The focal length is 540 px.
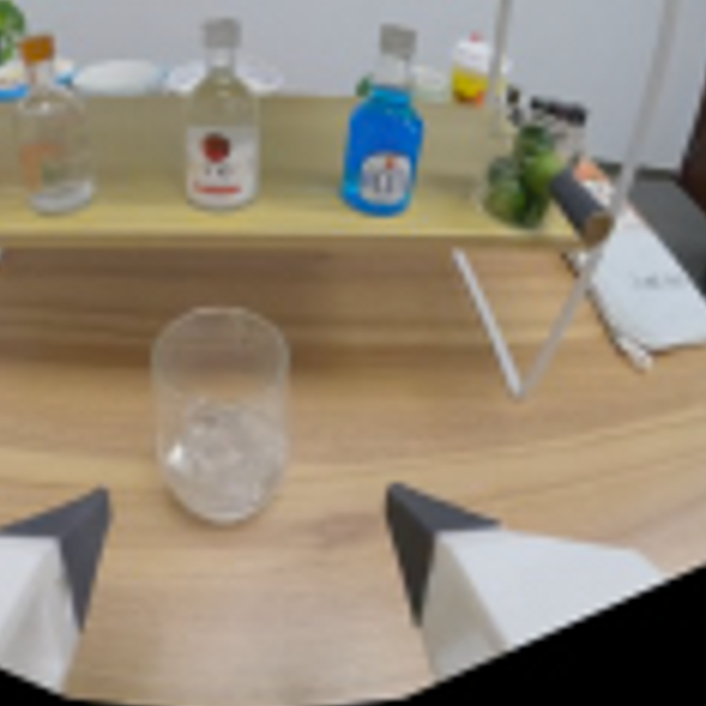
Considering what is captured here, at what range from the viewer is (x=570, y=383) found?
436 mm

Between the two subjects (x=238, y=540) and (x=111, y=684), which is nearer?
(x=111, y=684)

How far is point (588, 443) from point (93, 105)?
0.482 metres

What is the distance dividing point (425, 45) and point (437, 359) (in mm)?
1870

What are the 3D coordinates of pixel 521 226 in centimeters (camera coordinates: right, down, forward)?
(10.0, -6.8, 28.9)

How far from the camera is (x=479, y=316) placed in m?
0.478

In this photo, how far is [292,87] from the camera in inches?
74.21

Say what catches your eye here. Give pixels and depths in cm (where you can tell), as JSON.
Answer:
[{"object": "glass", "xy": [220, 413]}, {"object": "white-framed shelf rack", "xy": [208, 214], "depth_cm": 26.2}, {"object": "blue bottle", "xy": [383, 129], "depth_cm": 24.4}, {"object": "clear bottle", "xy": [57, 129]}, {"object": "red label", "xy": [220, 123], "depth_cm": 22.6}]

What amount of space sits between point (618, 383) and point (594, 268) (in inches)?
7.03

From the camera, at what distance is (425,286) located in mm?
495

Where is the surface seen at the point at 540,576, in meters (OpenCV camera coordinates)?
(0.036, 0.042, 0.086)

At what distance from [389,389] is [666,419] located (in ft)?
0.885

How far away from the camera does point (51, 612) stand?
85 mm

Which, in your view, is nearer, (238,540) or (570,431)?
(238,540)

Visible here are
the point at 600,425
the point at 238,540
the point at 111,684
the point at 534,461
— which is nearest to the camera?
the point at 111,684

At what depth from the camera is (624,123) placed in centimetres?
226.9

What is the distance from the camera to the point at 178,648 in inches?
9.99

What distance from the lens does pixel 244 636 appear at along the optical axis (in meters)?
0.267
